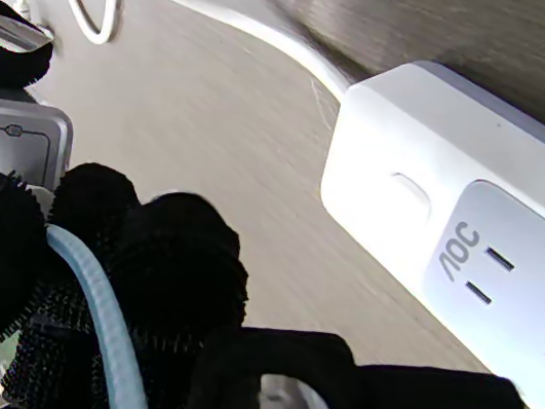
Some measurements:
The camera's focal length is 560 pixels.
Guess how far the surface at column 427, row 321 is from the lens.
Options: 346 mm | 215 mm
Answer: 215 mm
Which one's further back, the surface at column 528, row 303 or the surface at column 99, row 114?
Options: the surface at column 528, row 303 | the surface at column 99, row 114
Answer: the surface at column 99, row 114
distance from camera to the surface at column 392, row 332?
Options: 137 mm | 234 mm
Answer: 234 mm
By what amount is the surface at column 323, row 263 deeper than the surface at column 211, row 236?
Options: 161 mm | 113 mm | 55 mm | 79 mm
Answer: 161 mm
